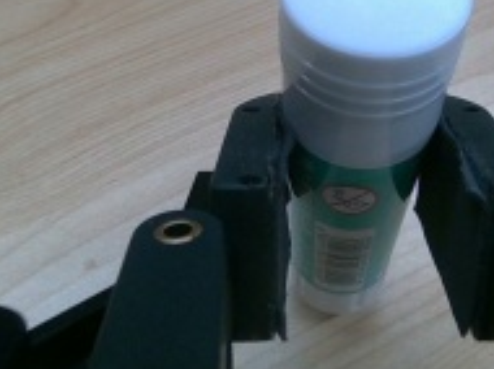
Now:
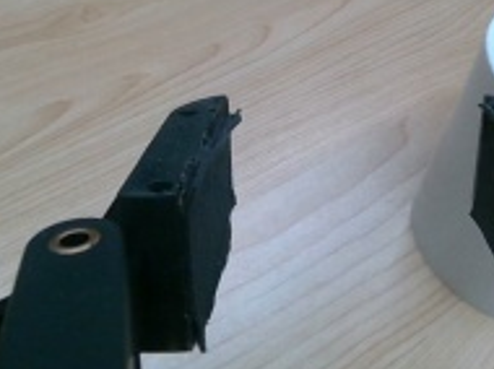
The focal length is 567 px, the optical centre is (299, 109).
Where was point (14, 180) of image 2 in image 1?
[236, 1]
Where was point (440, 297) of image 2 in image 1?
out of view
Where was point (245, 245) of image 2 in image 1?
[478, 72]
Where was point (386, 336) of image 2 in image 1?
out of view
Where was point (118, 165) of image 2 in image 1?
out of view
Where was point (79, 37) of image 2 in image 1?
out of view
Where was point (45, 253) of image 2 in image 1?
on the gripper
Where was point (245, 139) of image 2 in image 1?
out of view
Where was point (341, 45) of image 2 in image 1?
out of view
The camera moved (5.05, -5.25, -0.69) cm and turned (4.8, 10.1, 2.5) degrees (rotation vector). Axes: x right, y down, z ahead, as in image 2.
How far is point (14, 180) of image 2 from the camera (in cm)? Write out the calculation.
In image 1: (236, 1)
Lens distortion: small
Corrected for the turn = (236, 1) rotated by (-4.8, -10.1, -2.5) degrees = (129, 52)
Disparity in y = 52 − 180 = -128 px
Pixels from centre = 52 − 109 = -57 px
Depth = (focal length × move down − pixels from centre × move ahead) ÷ disparity = (567 × (-5.25) − (-57) × (-0.69)) ÷ (-128) = (-2976.75 − 39.33) ÷ (-128) = -3016.08 ÷ (-128) = 23.6 cm
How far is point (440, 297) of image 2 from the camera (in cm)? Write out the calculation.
In image 1: out of view, so can't triangulate
Depth ≈ 22.3 cm
